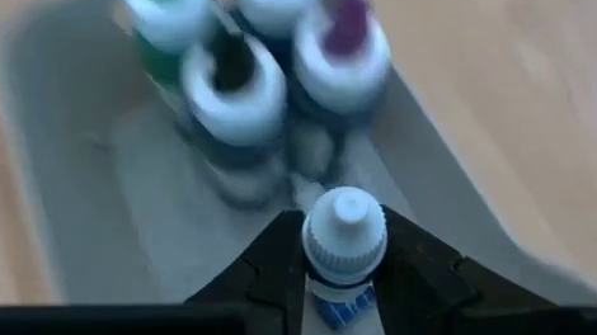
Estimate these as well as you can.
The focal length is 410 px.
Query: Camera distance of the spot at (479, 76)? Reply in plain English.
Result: The spot at (479, 76) appears at a camera distance of 23.7 centimetres.
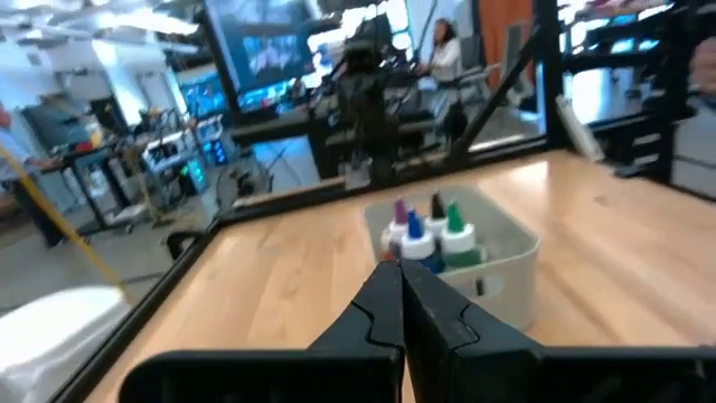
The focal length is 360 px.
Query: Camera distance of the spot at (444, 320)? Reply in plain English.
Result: The spot at (444, 320) appears at a camera distance of 6.8 centimetres.
